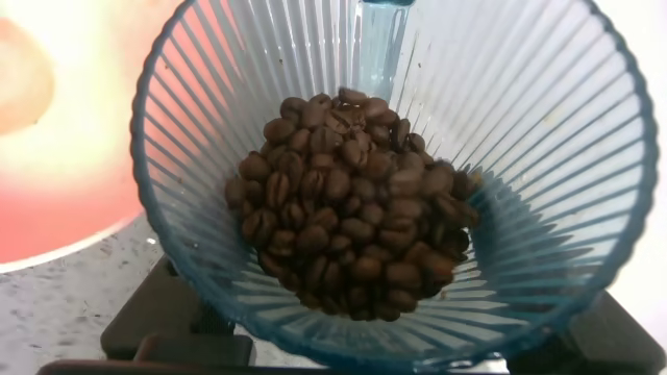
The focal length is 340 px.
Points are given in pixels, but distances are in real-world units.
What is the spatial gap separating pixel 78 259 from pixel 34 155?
56mm

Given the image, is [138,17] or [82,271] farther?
[82,271]

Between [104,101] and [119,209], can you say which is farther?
[104,101]

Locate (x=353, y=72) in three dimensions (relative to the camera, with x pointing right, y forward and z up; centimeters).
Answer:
(0.9, 13.8, 4.8)

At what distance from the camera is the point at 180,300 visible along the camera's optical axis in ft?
0.243

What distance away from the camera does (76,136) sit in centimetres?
15.1

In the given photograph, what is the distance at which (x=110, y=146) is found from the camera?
0.497 ft

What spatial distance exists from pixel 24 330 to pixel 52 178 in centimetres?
7.5

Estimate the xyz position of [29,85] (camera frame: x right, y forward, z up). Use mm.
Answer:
(-130, 144, 45)

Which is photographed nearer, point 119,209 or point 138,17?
point 119,209

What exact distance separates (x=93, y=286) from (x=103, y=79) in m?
0.104

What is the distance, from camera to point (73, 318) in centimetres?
16.8

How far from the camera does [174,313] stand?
0.071m

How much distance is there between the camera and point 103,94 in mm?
153

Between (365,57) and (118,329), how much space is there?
0.120 meters

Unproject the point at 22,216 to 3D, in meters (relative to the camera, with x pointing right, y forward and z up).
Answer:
(-0.115, 0.125, -0.009)

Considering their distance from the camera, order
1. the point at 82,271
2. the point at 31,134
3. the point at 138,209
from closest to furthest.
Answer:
the point at 138,209, the point at 31,134, the point at 82,271

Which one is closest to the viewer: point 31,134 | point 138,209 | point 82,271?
point 138,209

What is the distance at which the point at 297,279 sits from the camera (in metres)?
0.104

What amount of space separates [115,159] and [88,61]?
4.6 centimetres

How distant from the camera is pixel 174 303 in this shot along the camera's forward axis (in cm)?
7.3

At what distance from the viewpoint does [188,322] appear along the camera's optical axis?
0.230 feet

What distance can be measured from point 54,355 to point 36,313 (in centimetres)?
2.4
